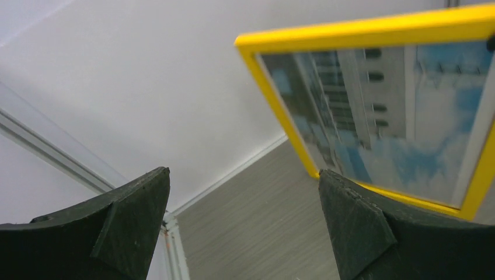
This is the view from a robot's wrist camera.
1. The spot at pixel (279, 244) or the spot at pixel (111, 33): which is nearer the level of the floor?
spot at pixel (279, 244)
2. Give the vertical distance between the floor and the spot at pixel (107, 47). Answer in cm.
48.7
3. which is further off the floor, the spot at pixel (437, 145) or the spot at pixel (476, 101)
spot at pixel (476, 101)
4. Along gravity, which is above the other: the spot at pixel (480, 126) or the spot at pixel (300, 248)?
spot at pixel (480, 126)
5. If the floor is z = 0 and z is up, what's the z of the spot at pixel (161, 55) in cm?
41.4
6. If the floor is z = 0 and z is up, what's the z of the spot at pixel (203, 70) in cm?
32.8
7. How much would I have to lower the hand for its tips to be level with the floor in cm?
47.7
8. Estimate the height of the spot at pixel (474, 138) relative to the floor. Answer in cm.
28.3
